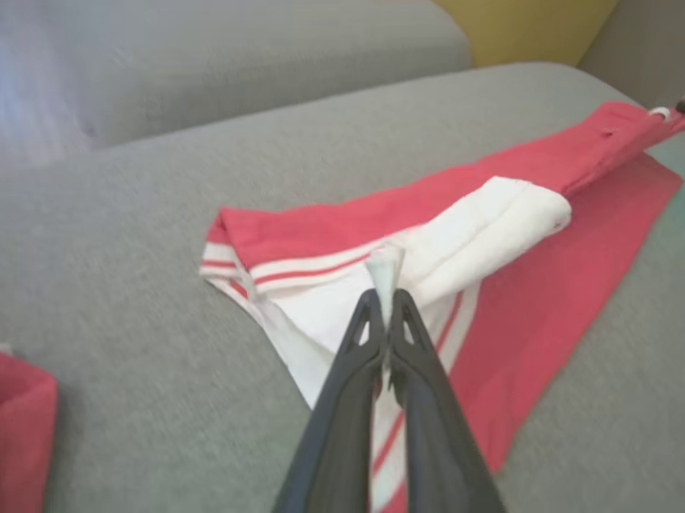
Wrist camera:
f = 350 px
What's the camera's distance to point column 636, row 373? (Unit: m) 0.196 meters, roughly.
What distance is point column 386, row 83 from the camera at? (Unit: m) It's about 0.527 meters away.
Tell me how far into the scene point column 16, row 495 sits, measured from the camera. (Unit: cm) I'd say 12.4 centimeters.
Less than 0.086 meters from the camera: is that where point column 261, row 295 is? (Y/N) N
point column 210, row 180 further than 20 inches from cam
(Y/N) N
